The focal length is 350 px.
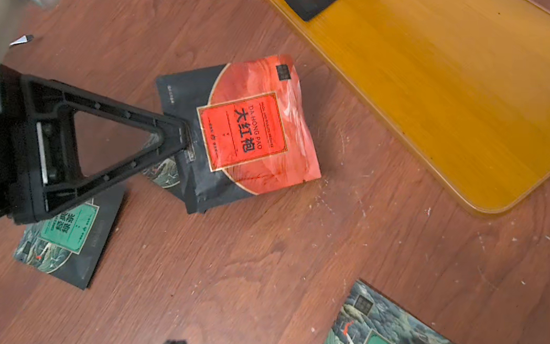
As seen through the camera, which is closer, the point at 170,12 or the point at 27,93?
the point at 27,93

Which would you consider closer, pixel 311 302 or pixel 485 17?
pixel 311 302

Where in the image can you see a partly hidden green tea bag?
(161,172)

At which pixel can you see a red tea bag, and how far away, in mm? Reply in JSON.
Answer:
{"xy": [254, 129], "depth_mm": 237}

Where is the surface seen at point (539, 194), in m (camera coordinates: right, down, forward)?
(0.162, 0.013, 0.208)

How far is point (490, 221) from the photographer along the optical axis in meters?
0.211

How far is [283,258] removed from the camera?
9.58 inches

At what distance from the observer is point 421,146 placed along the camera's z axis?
0.231 m

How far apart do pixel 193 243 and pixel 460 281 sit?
18.2 cm

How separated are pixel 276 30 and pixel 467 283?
0.242 m

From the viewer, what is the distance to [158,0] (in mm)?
393

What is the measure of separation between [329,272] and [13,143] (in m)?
0.183

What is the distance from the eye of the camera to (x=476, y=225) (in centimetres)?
21.2

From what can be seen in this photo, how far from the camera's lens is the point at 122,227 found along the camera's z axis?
11.52 inches

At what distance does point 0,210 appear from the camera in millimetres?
179

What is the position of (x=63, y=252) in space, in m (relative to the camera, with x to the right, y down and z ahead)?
(-0.170, 0.060, 0.299)

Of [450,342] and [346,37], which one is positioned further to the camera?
[346,37]

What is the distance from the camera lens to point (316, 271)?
23.4 centimetres

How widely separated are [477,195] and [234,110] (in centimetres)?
16.2
